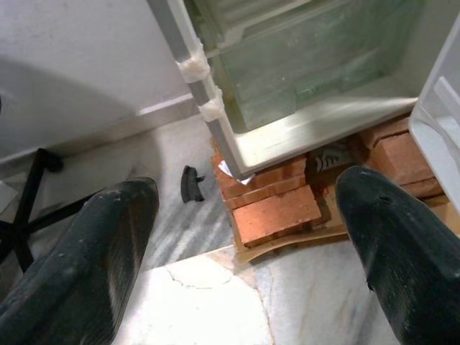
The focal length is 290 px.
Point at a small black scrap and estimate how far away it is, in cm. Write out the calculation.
Pixel: (190, 192)
Edges: (192, 167), (192, 200)
Size in the image = 200 − 167 = 33 px
True size ≈ 10.6 cm
Depth = focal length × true size ÷ size in the image = 290 × 10.6 ÷ 33 = 93.2 cm
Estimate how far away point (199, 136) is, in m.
0.98
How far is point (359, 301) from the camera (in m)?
0.67
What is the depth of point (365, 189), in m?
0.08
